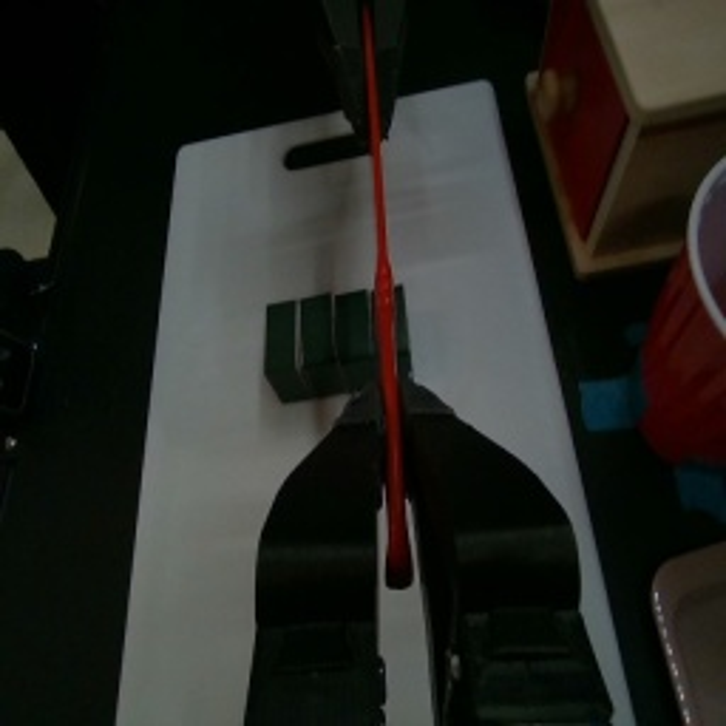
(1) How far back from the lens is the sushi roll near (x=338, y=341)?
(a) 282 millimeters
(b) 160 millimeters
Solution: a
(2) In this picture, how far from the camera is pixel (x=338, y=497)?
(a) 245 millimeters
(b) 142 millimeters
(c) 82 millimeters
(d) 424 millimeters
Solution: c
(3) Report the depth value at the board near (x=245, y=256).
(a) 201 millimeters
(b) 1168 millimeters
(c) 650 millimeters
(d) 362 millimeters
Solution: d
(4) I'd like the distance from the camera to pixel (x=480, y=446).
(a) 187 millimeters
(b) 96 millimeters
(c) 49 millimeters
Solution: b
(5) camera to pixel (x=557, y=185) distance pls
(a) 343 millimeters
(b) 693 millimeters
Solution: a
